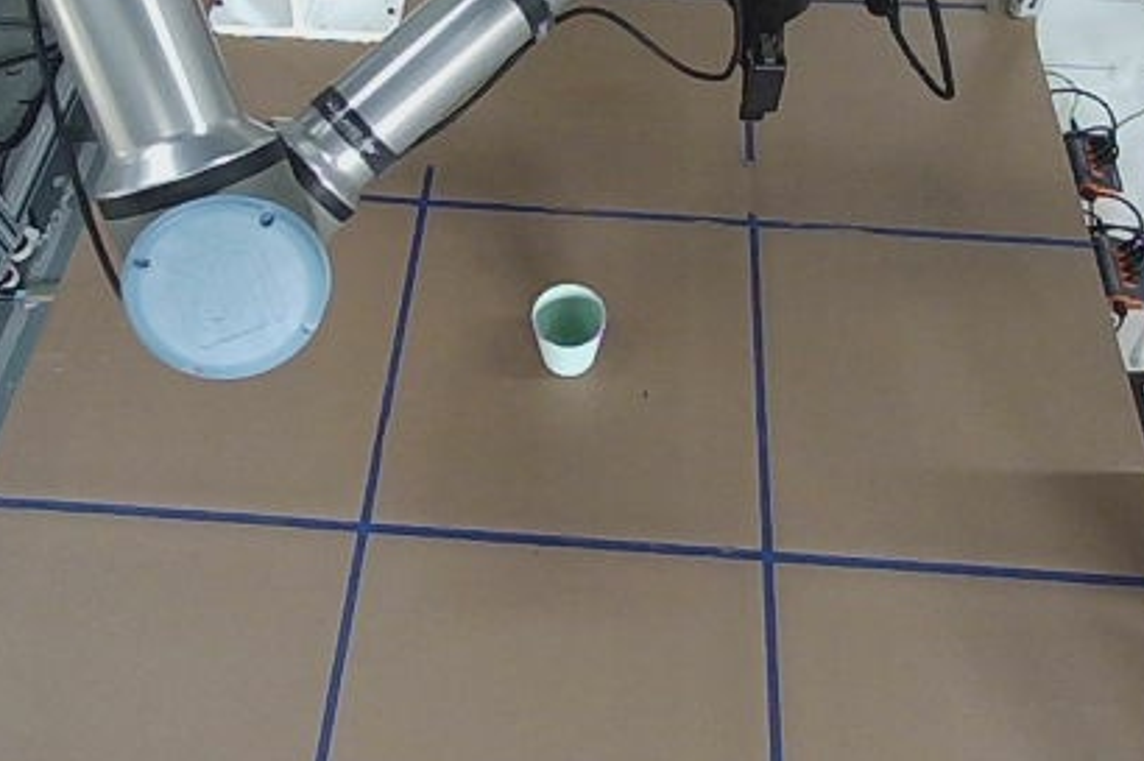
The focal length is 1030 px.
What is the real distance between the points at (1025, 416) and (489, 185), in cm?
65.7
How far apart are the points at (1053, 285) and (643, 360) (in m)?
0.49
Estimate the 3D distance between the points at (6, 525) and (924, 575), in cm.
90.4
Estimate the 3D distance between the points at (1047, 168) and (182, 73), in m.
1.08
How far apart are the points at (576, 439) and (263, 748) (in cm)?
40.5
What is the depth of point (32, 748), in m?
0.91
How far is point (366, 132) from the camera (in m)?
0.77
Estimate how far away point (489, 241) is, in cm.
122.2
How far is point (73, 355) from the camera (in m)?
1.13
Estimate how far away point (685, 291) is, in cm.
118.5
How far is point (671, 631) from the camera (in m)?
0.97
